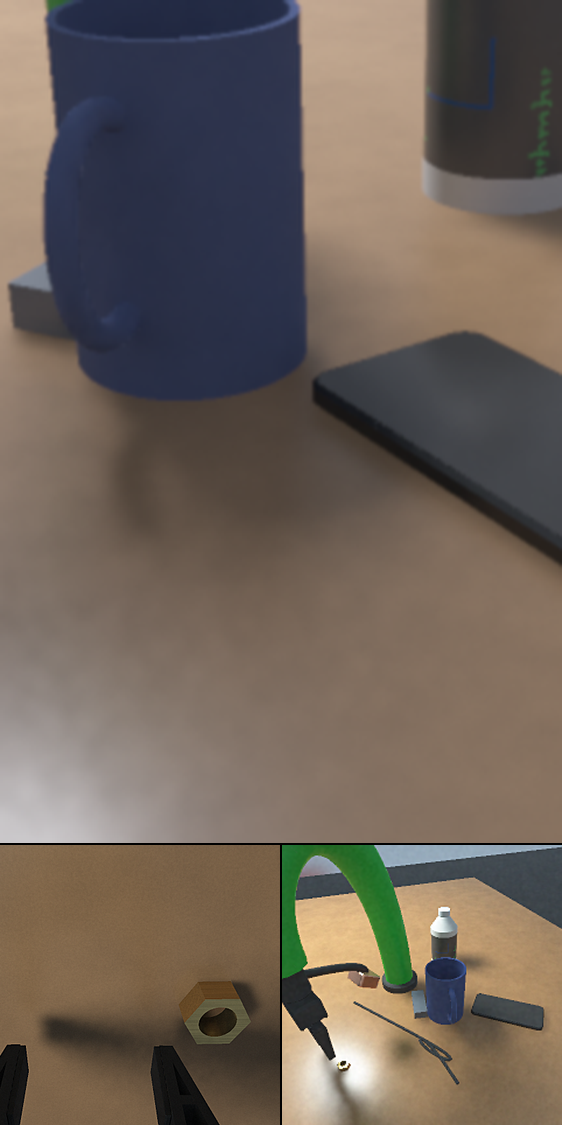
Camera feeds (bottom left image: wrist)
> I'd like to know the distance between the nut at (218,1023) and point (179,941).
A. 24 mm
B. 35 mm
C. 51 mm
B.
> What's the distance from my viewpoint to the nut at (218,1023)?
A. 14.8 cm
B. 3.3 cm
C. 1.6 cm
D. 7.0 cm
A.
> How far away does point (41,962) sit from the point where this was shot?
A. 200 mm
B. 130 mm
B.
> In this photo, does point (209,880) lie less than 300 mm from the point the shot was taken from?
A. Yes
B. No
A.
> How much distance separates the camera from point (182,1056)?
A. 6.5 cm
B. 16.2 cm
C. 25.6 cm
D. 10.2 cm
B.
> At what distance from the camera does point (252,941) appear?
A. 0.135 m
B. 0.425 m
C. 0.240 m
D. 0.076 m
A.
